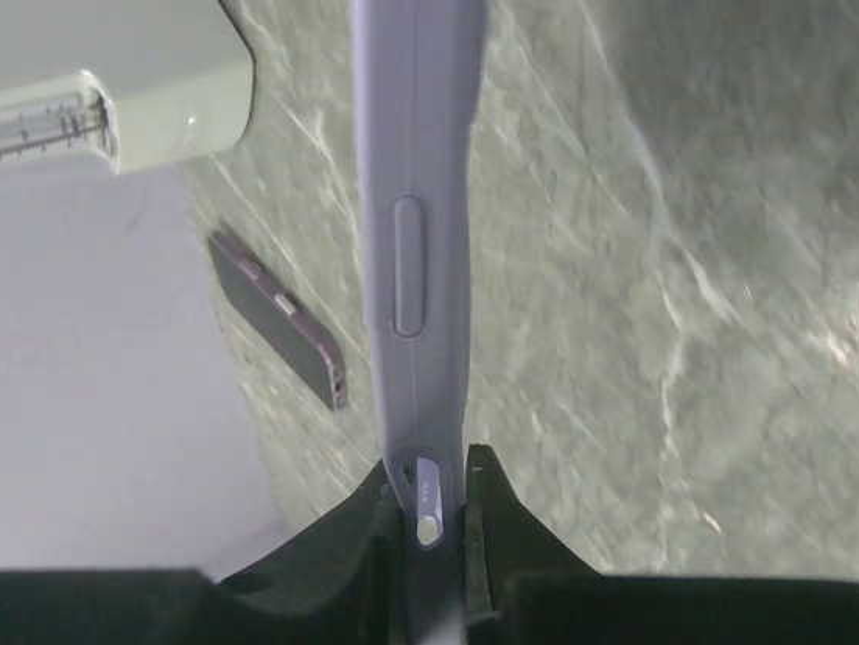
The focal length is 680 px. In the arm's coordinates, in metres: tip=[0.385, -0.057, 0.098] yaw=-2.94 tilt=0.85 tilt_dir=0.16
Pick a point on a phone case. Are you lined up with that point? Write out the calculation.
Phone case: pixel (417, 218)
Spot straight below the gripper: (683, 287)
Error right in the picture ≈ 0.015 m, ignoring height (the point only appears left of the landing spot because of the viewpoint)
Error up in the picture ≈ 0.077 m
Picture right, in the arm's axes = (cos(yaw), sin(yaw)) = (cos(-2.94), sin(-2.94)) = (-0.980, -0.200)
Picture up, in the arm's axes = (-sin(yaw), cos(yaw)) = (0.200, -0.980)
Move = error right × picture right + error up × picture up = 0.015 × (-0.980, -0.200) + 0.077 × (0.200, -0.980) = (0.001, -0.078) m
Goal = tip + move = (0.385, -0.057) + (0.001, -0.078) = (0.386, -0.135) m
Length of the move = √(0.001² + (-0.078)²) = 0.078 m
Lined up (within 0.02 m)? 0.078 ≥ 0.02, so no
